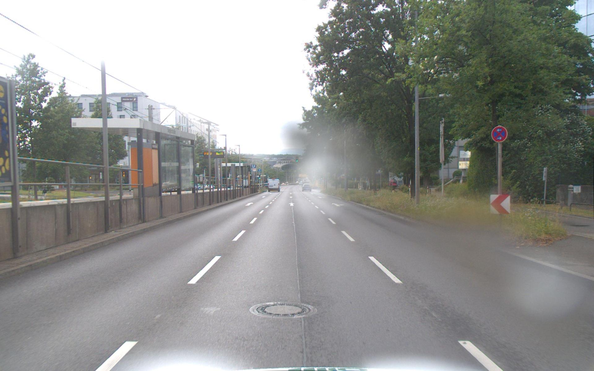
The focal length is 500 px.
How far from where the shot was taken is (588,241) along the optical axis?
12.9 m

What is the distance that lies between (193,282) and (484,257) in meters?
6.25

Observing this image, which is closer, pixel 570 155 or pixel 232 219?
pixel 232 219

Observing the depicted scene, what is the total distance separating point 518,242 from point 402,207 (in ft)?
37.0

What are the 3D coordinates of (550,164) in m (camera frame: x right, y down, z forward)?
(12.86, -0.88, 25.78)

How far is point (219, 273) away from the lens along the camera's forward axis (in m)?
8.79

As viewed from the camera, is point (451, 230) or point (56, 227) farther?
point (451, 230)

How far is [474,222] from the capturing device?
14.6 metres

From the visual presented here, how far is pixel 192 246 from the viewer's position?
1248 cm

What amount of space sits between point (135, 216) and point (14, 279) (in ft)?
27.8

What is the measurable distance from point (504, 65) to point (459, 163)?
5552 cm

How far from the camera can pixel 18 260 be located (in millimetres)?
9228

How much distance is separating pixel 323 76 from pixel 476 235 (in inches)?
516

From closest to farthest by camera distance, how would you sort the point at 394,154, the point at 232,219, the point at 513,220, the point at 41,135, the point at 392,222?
the point at 513,220
the point at 392,222
the point at 232,219
the point at 394,154
the point at 41,135

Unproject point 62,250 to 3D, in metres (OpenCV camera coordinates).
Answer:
(-5.10, 1.39, 10.68)

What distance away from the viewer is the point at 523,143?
26.7m

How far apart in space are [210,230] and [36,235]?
677 centimetres

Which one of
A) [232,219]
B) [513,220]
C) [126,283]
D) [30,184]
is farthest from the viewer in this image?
[232,219]

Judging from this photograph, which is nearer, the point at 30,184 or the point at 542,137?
the point at 30,184

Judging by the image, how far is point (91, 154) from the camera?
233ft

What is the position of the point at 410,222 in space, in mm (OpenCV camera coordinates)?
(4287, 1520, 19804)

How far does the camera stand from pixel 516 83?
52.3 feet

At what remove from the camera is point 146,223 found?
1730 cm
